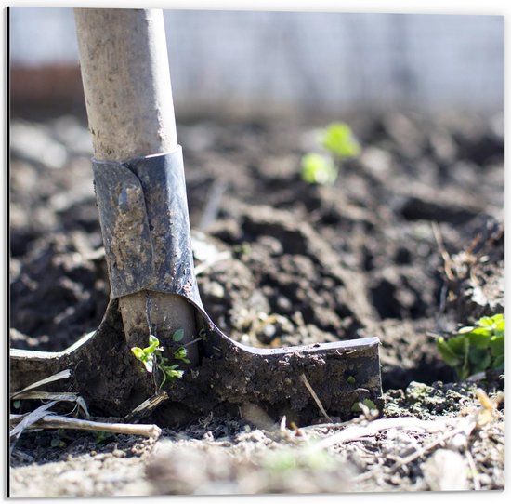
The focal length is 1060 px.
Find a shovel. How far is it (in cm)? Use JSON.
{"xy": [169, 265], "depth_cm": 50.4}
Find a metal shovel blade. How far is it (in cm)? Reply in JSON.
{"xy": [211, 376], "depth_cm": 51.9}
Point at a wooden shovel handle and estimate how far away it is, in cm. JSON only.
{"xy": [133, 128], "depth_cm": 49.3}
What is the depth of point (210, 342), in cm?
51.9
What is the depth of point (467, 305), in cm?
60.0
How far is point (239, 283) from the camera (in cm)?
63.1
